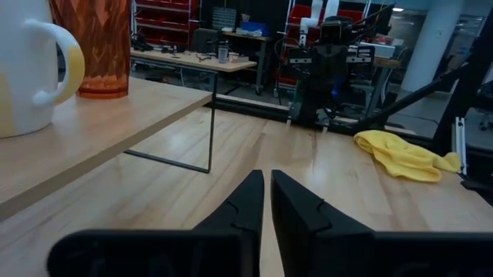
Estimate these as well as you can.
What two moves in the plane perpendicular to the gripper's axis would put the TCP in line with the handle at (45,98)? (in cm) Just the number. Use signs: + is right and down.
-16.8, -2.1
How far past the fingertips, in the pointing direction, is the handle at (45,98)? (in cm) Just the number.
9.4
